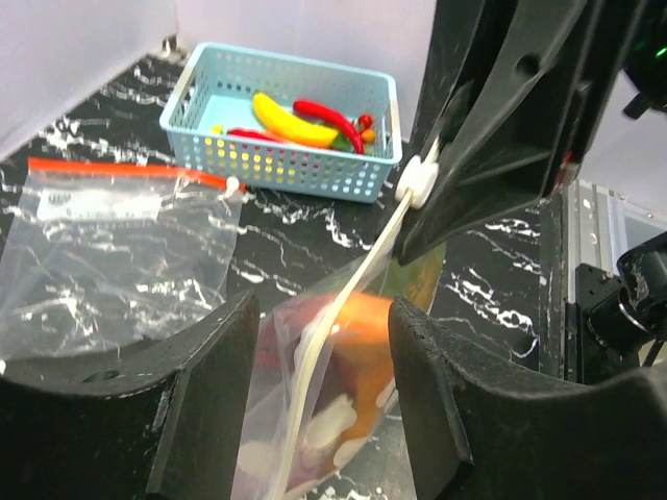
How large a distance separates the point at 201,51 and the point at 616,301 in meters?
0.626

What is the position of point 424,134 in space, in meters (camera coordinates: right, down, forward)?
(0.038, -0.046, 0.159)

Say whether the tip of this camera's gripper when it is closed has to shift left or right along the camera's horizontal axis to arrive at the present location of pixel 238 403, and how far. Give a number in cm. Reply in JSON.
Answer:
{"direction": "left", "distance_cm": 2.4}

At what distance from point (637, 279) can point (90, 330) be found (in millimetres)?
552

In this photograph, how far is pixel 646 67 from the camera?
22.0 cm

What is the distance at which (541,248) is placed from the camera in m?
0.575

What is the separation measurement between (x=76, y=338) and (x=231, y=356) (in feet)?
1.180

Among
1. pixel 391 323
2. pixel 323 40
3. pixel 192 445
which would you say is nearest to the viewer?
pixel 192 445

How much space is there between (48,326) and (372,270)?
1.253 ft

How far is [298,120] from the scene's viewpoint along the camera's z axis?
0.600 metres

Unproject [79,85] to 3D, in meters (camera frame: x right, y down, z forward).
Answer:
(-0.368, -0.249, 0.603)

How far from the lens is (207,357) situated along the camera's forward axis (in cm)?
9.1

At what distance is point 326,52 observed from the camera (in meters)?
0.670

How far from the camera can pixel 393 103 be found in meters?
0.576

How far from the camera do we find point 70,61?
57.4 cm

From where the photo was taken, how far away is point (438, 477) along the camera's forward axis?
84 millimetres

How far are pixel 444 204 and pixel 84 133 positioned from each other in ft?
1.897

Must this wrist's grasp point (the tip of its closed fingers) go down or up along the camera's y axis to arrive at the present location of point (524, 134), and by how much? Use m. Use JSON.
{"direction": "up", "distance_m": 0.069}

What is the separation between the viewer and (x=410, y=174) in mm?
152

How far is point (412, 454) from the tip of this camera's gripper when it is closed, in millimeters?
60

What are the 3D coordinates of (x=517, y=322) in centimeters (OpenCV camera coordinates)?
(23.0, 8.4, 48.7)

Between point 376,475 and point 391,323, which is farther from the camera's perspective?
point 376,475

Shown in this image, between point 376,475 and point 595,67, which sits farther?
point 376,475

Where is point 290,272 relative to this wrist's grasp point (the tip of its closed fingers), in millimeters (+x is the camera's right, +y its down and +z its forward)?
(-40, 4, 330)

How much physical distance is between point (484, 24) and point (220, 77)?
1.847 feet

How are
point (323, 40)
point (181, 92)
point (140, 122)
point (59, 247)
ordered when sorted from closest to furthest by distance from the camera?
point (59, 247)
point (181, 92)
point (140, 122)
point (323, 40)

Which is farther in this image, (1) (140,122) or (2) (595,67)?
(1) (140,122)
